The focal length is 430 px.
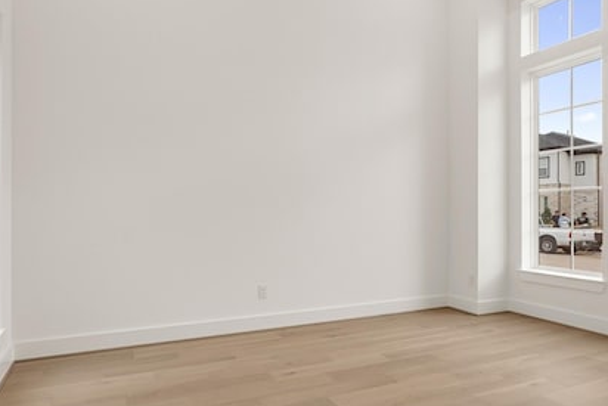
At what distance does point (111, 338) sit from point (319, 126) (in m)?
2.30

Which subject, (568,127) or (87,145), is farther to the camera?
(568,127)

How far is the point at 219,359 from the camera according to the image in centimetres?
269

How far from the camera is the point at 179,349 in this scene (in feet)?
9.41

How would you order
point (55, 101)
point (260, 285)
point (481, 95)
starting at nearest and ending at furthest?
point (55, 101) → point (260, 285) → point (481, 95)

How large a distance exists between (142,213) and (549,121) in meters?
3.59

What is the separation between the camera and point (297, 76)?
358 cm

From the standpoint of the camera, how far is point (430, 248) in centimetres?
419

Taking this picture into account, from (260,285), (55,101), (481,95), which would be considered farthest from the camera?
(481,95)

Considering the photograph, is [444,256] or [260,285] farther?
[444,256]

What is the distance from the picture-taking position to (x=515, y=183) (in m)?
4.12

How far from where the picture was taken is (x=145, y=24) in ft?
9.93

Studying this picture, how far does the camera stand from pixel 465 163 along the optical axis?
415 centimetres

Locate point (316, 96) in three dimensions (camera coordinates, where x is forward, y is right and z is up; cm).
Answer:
(366, 10, 90)

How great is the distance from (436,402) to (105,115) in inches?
105

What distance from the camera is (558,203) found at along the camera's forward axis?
392 cm

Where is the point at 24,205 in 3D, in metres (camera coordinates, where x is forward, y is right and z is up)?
(2.64, -1.80, -0.02)

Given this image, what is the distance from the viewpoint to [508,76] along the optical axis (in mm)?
4200

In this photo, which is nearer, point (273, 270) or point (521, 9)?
point (273, 270)

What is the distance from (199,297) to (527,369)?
2.20 m

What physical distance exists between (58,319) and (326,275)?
6.73 ft

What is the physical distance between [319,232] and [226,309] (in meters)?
1.00

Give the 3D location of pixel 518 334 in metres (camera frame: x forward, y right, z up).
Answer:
(3.35, 1.64, -1.01)
